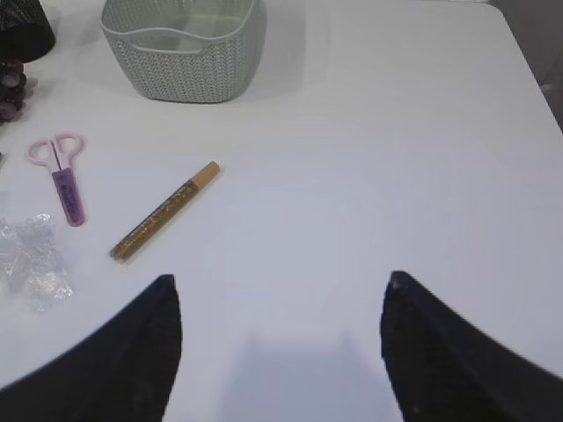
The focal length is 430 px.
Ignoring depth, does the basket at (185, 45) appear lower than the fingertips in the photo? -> No.
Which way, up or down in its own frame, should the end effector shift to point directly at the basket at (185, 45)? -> In the tool frame, pointing straight at the basket at (185, 45) requires the gripper to move up.
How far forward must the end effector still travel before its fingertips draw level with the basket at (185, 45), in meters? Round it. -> 0.34 meters from the fingertips.
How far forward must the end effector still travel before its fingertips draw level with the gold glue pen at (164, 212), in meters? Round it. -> 0.25 meters from the fingertips.
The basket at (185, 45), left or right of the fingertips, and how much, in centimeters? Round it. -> Roughly 8 centimeters to the left for the basket at (185, 45).
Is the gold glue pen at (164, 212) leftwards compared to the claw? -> Yes
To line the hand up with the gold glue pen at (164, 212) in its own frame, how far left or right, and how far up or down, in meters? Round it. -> To line the gripper up with the gold glue pen at (164, 212) in its own frame, it should move 0.10 meters to the left and 0.10 meters down.
